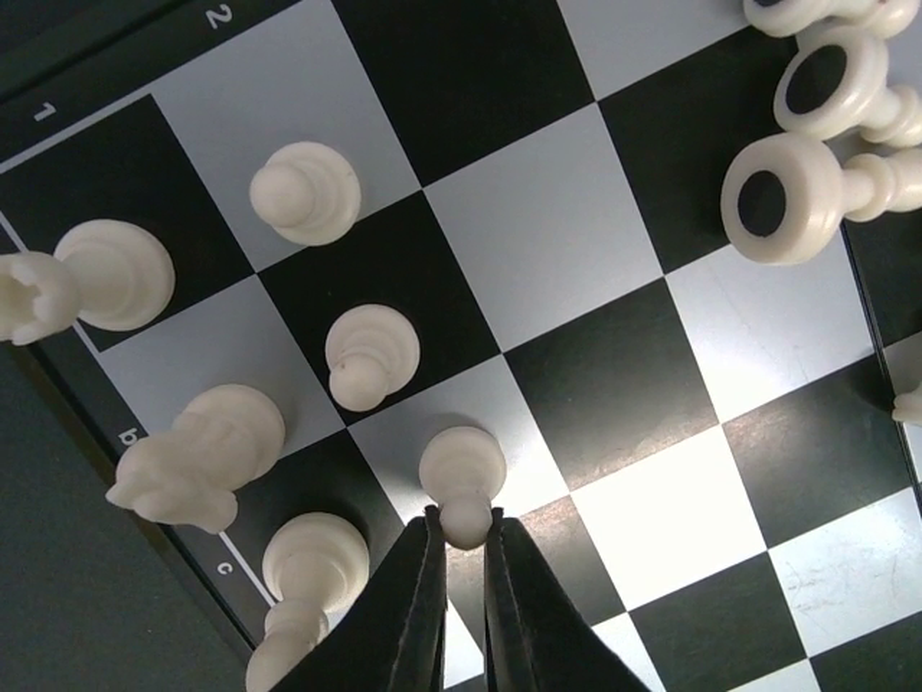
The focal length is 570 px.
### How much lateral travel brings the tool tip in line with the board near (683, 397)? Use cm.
4.0 centimeters right, more or less.

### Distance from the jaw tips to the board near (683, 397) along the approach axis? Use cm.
About 1.9 centimeters, forward only.

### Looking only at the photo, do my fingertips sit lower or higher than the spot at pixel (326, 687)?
In the photo, the fingertips appear higher than the spot at pixel (326, 687).

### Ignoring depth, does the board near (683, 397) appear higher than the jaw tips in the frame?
Yes.

